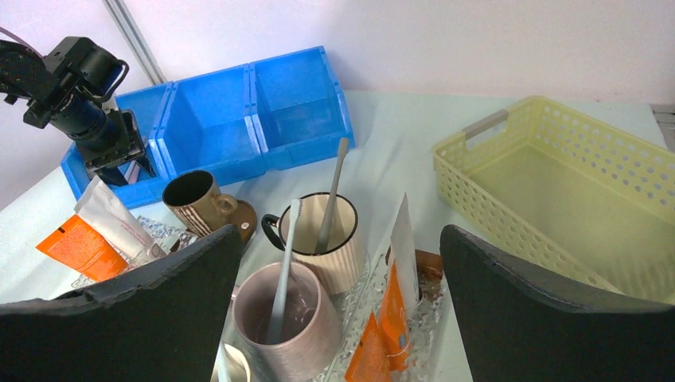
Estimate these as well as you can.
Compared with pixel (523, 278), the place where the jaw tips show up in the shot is higher.
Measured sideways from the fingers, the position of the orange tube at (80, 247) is 25.2 cm left.
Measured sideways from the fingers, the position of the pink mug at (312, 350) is 2.6 cm left.
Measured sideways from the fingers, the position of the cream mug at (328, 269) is 1.2 cm left.
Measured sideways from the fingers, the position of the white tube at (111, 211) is 23.7 cm left.
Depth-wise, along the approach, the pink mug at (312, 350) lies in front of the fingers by 0.7 cm.
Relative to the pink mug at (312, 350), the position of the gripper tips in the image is higher.
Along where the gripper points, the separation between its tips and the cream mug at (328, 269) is 8.7 cm.
